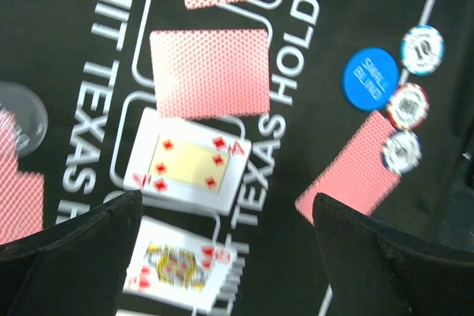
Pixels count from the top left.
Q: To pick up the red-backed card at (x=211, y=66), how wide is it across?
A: That'd be about 0.087 m.
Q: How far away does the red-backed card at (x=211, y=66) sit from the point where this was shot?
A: Its depth is about 0.218 m.
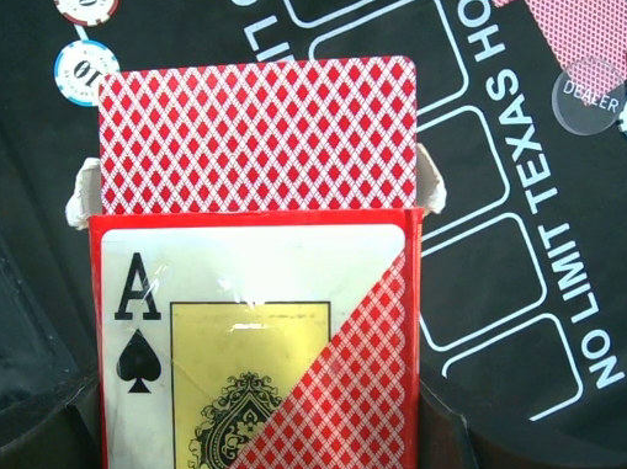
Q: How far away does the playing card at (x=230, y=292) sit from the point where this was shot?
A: Its depth is about 0.104 m.
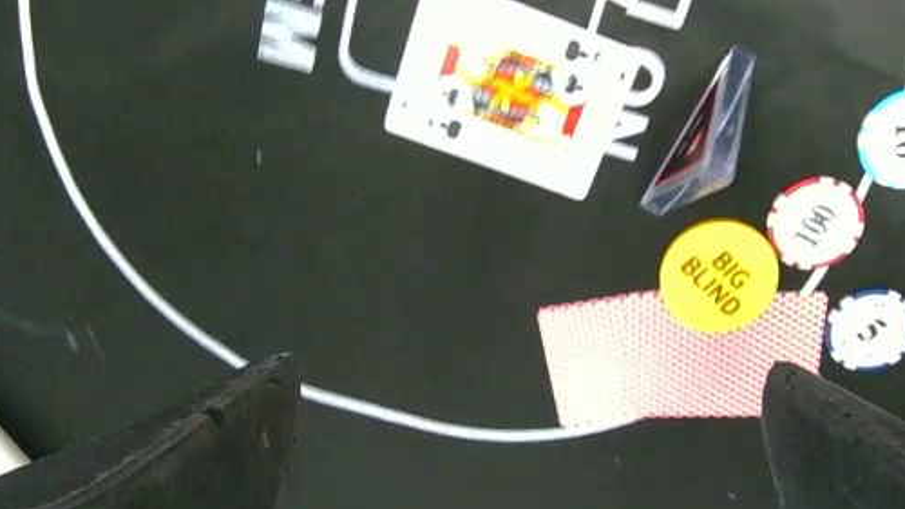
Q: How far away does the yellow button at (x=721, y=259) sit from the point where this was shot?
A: Its depth is about 0.331 m.
